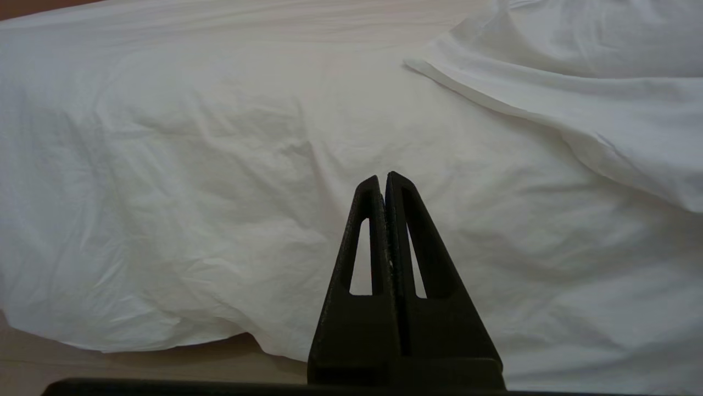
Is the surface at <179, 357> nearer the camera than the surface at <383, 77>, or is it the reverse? the surface at <383, 77>
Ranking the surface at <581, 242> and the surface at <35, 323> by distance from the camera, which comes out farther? the surface at <35, 323>
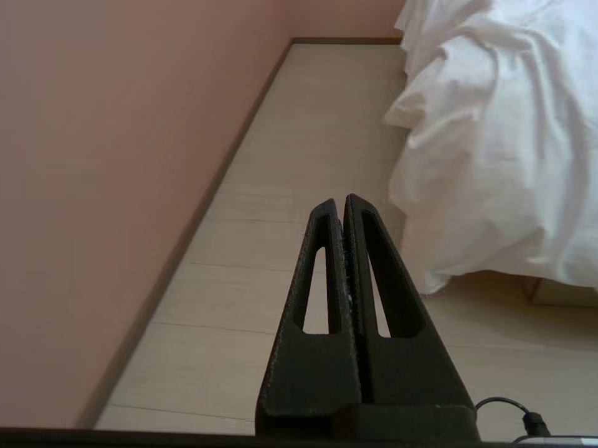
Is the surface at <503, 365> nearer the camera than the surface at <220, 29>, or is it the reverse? the surface at <503, 365>
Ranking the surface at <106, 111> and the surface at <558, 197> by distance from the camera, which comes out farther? the surface at <106, 111>
